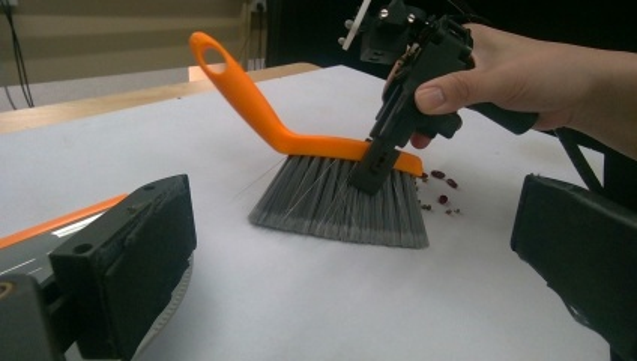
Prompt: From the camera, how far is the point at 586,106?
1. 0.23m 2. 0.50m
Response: 1.

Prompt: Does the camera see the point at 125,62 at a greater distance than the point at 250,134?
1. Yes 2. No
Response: 1.

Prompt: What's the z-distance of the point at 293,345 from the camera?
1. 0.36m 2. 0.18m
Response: 2.

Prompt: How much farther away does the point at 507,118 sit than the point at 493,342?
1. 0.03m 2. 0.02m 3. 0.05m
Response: 3.

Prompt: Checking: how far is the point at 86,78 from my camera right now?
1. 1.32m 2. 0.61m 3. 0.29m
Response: 1.

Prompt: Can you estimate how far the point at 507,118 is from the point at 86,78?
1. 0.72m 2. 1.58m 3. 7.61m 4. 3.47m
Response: 2.

